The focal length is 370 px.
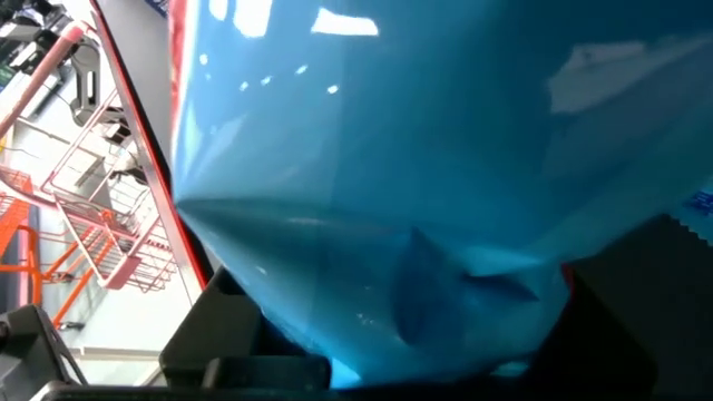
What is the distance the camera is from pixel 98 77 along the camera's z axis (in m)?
2.081

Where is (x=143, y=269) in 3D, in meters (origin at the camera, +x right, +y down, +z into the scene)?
(-0.415, 0.139, 0.721)

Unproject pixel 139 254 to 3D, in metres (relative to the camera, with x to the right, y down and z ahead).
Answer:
(-0.408, 0.107, 0.698)

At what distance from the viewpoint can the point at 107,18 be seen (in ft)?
2.050

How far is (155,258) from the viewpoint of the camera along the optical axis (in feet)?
2.401

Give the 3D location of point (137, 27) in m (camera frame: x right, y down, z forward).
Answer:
(-0.305, -0.247, 0.516)

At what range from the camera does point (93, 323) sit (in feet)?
6.184

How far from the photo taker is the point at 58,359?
49.6 cm

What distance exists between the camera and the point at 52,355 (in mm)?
500

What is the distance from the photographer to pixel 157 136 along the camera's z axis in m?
0.341

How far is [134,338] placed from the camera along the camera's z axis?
5.518 ft

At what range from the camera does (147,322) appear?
1.682 m
